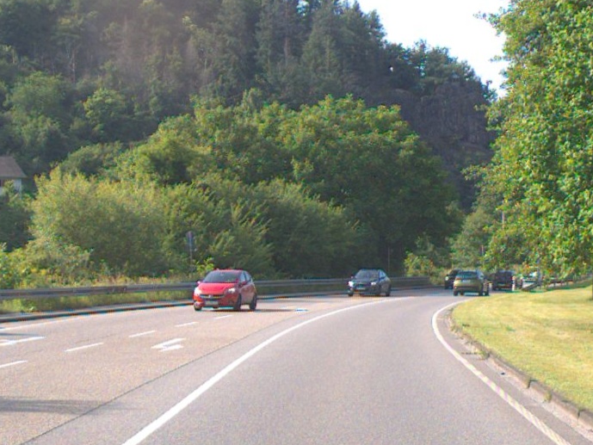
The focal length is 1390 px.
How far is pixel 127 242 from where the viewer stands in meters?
65.8

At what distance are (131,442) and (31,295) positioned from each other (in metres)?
35.5

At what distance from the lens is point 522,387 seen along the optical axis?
729 inches

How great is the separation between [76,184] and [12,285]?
17.4m

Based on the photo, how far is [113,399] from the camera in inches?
660

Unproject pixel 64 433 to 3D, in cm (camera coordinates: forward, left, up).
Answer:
(1325, 219, -190)

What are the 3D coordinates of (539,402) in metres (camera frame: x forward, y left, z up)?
(16.41, -2.90, -2.05)

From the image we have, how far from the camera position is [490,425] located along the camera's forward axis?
13.9m

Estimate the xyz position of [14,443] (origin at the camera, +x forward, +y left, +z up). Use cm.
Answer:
(1255, 251, -189)

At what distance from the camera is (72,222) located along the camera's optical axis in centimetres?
6509

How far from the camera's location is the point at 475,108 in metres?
40.5

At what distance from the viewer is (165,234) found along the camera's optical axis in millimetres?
75411

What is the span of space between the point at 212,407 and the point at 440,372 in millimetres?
6299

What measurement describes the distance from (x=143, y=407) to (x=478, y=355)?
11.2 metres

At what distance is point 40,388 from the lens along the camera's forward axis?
1826cm

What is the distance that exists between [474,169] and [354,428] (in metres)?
26.2

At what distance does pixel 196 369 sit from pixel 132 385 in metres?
3.00

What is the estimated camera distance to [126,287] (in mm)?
56467
